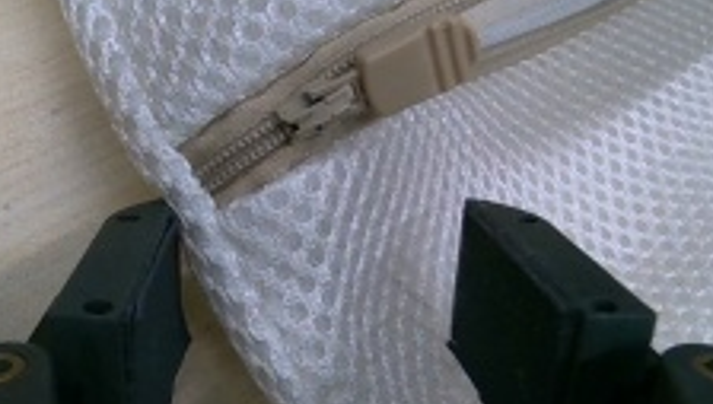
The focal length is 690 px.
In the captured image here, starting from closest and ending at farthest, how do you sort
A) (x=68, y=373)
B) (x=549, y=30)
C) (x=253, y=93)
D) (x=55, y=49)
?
(x=68, y=373)
(x=253, y=93)
(x=55, y=49)
(x=549, y=30)

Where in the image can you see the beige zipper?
(272, 138)

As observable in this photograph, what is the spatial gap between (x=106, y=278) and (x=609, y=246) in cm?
9.3

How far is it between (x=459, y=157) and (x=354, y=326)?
39mm

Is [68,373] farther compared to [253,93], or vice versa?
[253,93]

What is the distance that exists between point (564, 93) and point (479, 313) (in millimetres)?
66

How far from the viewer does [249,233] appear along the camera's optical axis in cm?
10.1

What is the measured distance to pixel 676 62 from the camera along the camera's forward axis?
6.35 inches

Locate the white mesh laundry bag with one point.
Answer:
(587, 173)

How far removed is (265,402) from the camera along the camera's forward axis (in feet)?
0.339

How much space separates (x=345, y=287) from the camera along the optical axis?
10.5 cm

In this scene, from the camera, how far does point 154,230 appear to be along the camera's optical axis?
3.41 inches

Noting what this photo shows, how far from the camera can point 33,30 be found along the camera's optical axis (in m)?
0.117

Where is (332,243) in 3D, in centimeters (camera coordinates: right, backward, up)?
(-0.4, -10.6, -0.6)

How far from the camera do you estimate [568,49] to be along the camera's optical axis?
15.1 centimetres

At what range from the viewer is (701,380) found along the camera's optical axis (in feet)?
0.230

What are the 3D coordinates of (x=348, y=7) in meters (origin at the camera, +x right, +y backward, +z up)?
(-0.001, -0.091, 0.025)

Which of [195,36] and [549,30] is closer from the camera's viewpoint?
[195,36]

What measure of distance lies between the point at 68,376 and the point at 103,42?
0.050 m
